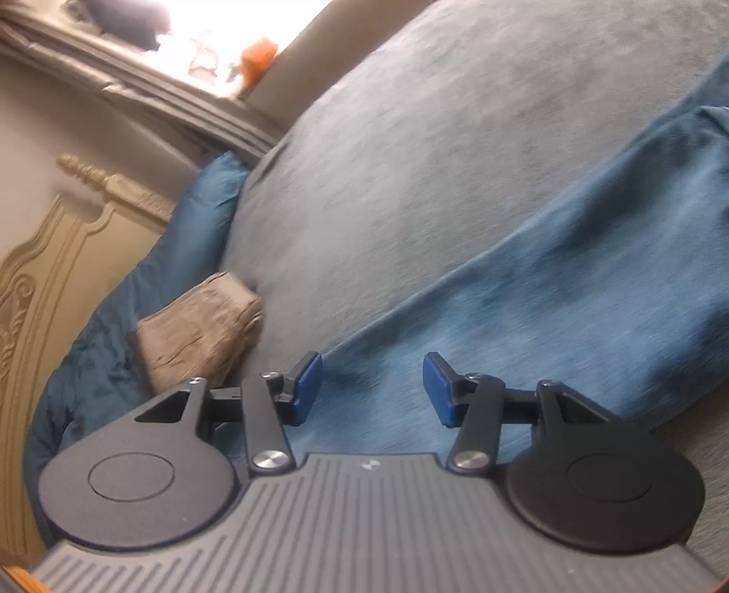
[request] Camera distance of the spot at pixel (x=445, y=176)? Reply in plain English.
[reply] Seen from the camera, the spot at pixel (x=445, y=176) lies at a depth of 33.8 cm.
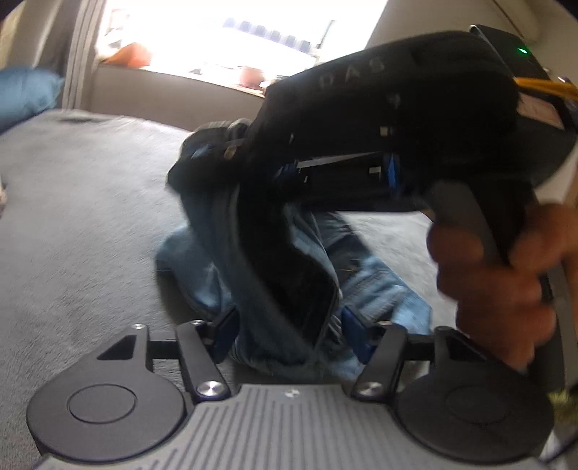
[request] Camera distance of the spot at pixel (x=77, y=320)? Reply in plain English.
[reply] Seen from the camera, the spot at pixel (x=77, y=320) lies at a depth of 17.3 cm.
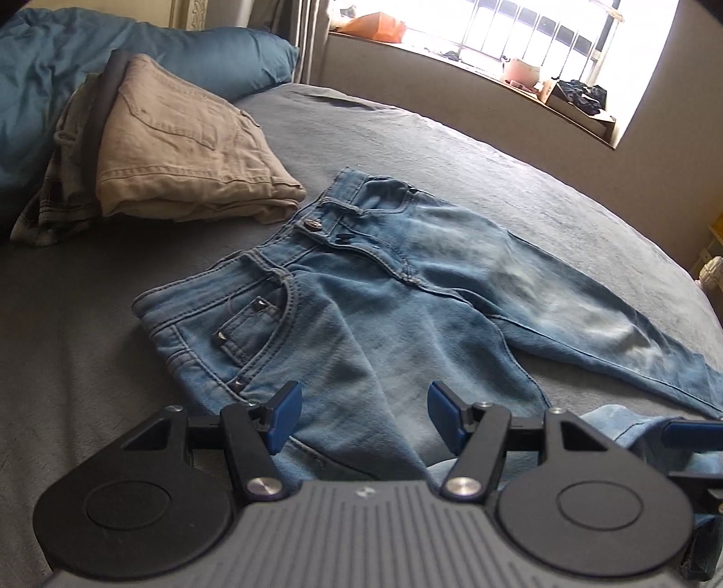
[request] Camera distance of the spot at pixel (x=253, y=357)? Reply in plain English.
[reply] Seen from the camera, the spot at pixel (x=253, y=357) lies at a depth of 22.1 cm.
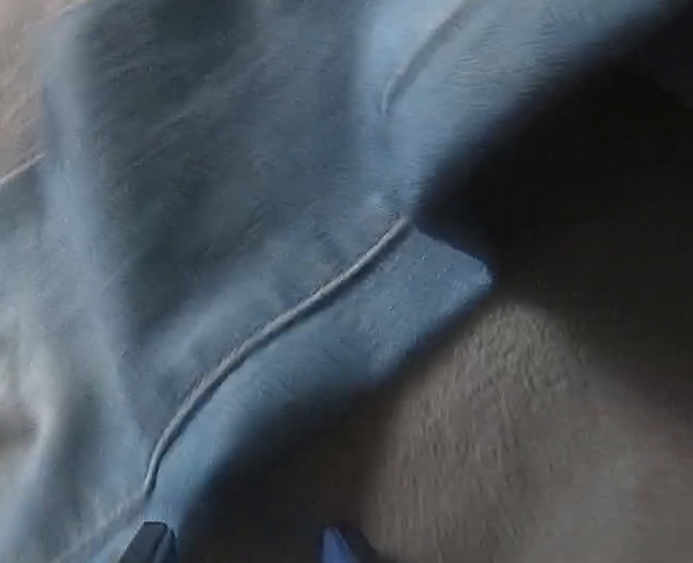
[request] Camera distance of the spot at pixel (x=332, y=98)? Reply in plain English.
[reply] Seen from the camera, the spot at pixel (x=332, y=98) lies at a depth of 16.2 cm.
